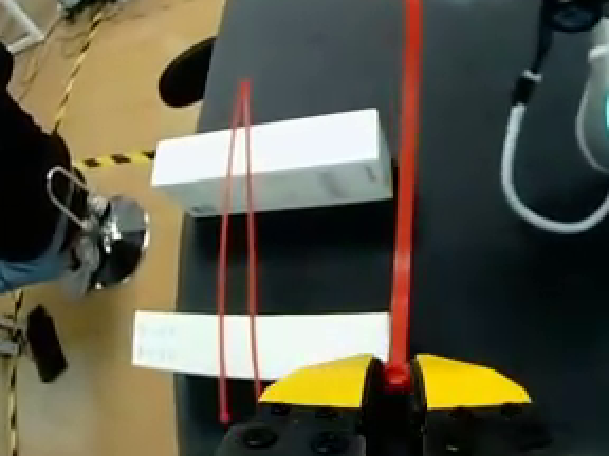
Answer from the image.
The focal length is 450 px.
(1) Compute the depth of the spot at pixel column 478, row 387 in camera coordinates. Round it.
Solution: Approximately 0.08 metres.
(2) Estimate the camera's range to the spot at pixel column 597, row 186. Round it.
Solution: Approximately 0.46 metres.
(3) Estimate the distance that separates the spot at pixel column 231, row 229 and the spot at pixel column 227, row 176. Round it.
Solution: Approximately 0.12 metres.
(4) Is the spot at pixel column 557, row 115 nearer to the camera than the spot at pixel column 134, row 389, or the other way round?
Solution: The spot at pixel column 557, row 115.
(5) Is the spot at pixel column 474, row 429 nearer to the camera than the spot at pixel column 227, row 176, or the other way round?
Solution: The spot at pixel column 474, row 429.
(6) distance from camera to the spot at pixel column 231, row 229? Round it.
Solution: Approximately 0.60 metres.
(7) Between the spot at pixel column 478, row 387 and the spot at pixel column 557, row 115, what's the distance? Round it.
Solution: Approximately 0.54 metres.
